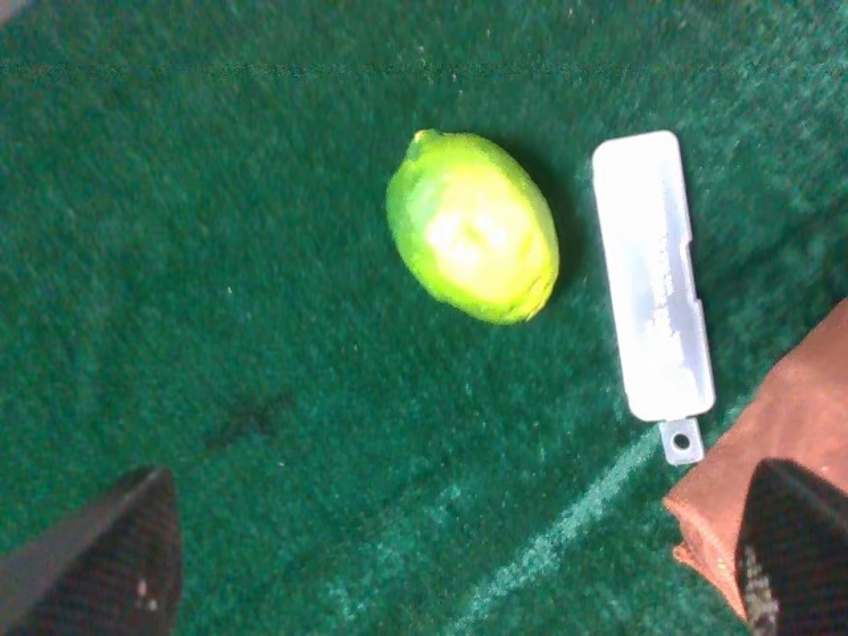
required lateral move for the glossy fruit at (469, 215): Right
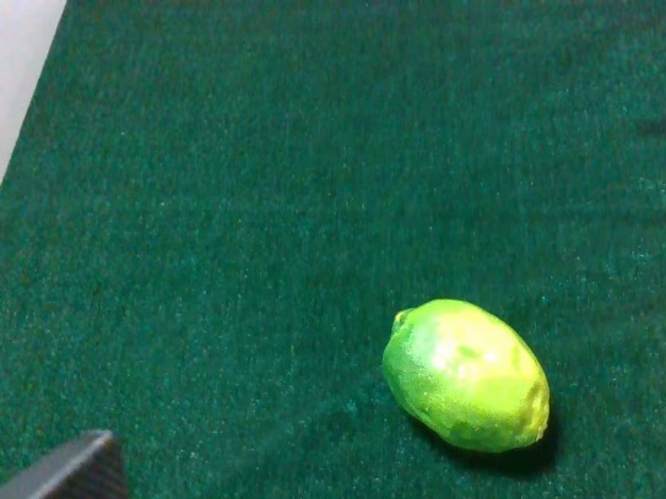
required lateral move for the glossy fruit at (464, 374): Right
